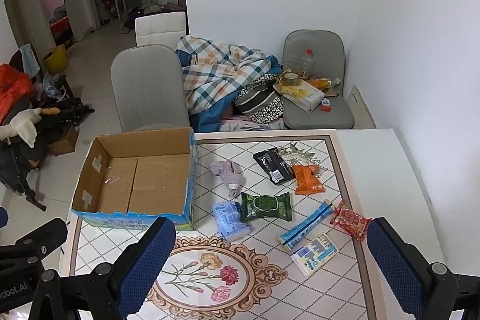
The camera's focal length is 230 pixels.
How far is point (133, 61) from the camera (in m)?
0.861
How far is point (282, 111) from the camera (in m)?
1.271
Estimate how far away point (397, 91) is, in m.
0.840
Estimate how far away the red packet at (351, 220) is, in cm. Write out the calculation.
True size ≈ 6.0 cm
Endpoints: (344, 232), (356, 212)
Size in pixels = √((356 - 344)² + (232 - 212)²) = 23 px
Depth = focal length · true size / size in pixels = 230 · 6.0 / 23 = 60.0 cm
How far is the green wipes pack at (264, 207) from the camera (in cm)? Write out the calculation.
True size ≈ 12.7 cm
Endpoints: (242, 208), (292, 206)
Size in pixels = √((292 - 242)² + (208 - 206)²) = 50 px
Depth = focal length · true size / size in pixels = 230 · 12.7 / 50 = 58.4 cm
